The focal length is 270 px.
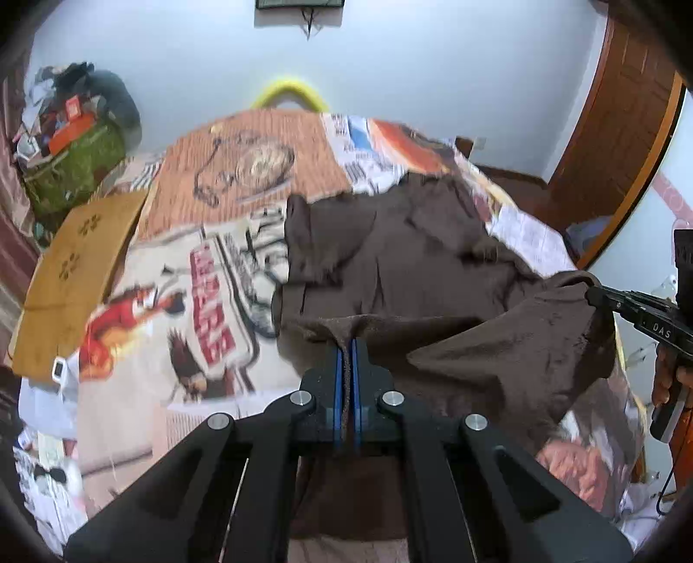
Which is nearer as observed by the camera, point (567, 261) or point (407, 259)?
point (407, 259)

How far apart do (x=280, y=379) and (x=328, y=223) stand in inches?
7.64

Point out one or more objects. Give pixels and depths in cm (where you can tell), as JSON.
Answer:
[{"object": "dark brown garment", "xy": [416, 260], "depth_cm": 28.6}, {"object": "yellow hoop", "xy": [288, 93]}, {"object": "yellow-brown cardboard sheet", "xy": [74, 277]}, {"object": "wooden door", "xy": [624, 130]}]

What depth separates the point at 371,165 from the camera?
1.510 ft

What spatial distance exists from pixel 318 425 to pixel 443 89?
1675 mm

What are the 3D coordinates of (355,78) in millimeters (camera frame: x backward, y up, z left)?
(-1076, 1035, -42)

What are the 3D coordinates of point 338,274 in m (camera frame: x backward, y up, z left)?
(-0.266, 0.005, 0.009)

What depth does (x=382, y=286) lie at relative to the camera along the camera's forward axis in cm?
26.5

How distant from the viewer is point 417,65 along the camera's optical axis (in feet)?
3.408

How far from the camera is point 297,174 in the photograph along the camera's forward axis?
468 mm

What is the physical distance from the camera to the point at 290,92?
108.1 cm

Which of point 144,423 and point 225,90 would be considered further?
point 225,90

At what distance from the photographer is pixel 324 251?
0.284 m

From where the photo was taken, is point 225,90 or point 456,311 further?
point 225,90

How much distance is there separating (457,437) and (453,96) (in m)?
1.713

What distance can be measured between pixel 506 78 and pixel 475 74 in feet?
0.826

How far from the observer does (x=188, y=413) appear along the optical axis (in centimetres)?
19.1

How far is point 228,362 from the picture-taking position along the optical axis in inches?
8.52
